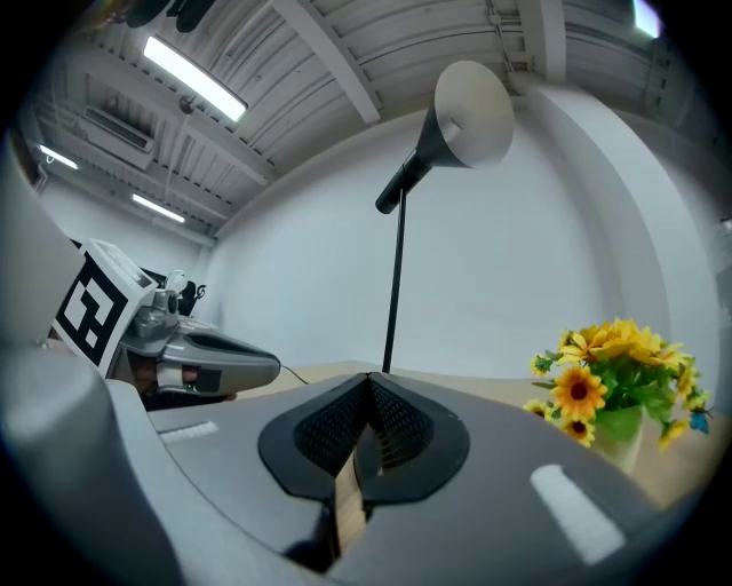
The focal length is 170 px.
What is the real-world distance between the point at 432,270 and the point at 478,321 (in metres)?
0.304

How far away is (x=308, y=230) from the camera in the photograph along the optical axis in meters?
1.409

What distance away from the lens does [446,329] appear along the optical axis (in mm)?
689

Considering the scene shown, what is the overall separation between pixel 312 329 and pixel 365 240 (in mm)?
680

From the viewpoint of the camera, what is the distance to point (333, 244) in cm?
120.9

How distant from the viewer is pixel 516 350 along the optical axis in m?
0.527

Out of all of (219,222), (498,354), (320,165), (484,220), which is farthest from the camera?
(219,222)

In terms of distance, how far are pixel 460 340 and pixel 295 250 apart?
1.394 m

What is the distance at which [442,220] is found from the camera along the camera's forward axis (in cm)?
82.2

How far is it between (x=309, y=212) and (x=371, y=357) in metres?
1.349

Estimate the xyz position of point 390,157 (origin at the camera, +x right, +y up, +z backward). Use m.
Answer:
(0.187, 1.037, -1.166)

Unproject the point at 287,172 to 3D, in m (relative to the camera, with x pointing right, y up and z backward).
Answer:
(-1.098, 1.616, -2.007)

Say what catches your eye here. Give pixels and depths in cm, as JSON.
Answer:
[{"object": "lamp pole", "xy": [395, 286], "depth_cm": 26.1}]

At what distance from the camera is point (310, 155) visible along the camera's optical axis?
1.864m

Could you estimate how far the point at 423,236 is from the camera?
0.851m

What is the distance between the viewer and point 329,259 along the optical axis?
3.908ft

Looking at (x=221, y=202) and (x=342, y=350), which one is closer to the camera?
(x=342, y=350)

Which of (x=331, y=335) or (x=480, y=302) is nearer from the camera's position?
(x=480, y=302)
